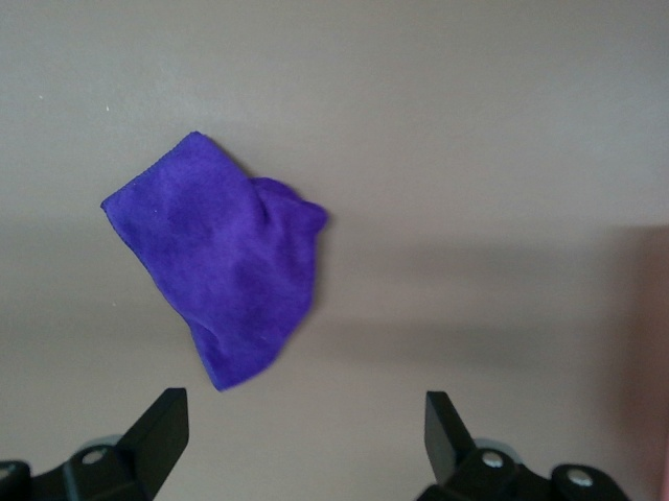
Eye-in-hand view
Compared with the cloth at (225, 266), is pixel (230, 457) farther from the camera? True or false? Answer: True
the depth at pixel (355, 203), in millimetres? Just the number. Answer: 348
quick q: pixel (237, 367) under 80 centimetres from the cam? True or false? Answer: True
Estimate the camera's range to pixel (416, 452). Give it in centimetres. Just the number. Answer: 39.3
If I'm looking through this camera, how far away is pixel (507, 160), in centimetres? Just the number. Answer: 33.6
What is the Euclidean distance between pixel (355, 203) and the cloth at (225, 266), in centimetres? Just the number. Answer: 12.2
